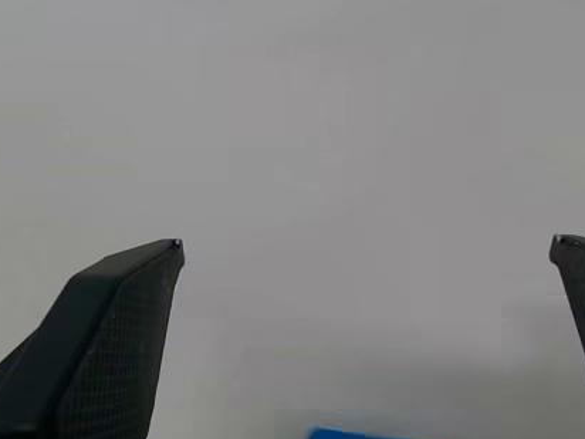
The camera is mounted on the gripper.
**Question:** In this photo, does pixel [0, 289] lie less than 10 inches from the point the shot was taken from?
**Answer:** yes

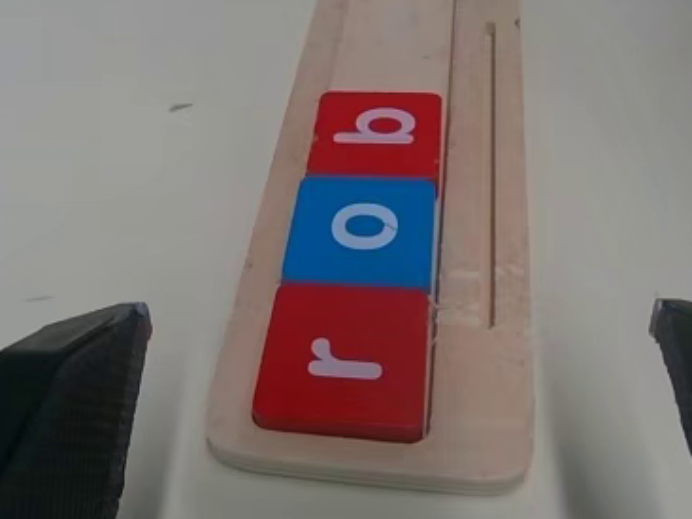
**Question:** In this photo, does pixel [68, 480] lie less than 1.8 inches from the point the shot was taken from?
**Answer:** no

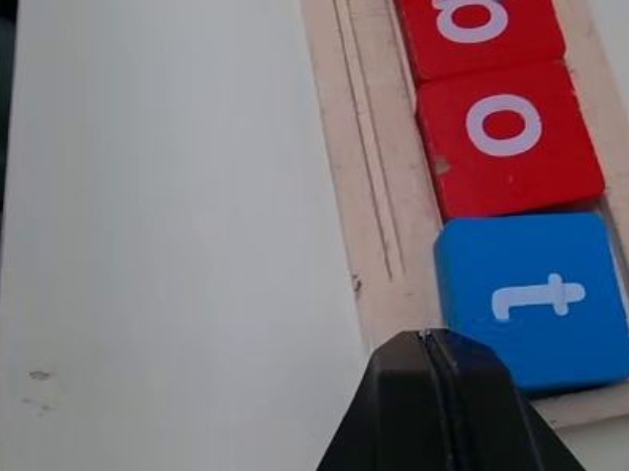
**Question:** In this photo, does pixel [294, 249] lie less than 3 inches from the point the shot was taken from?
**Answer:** no

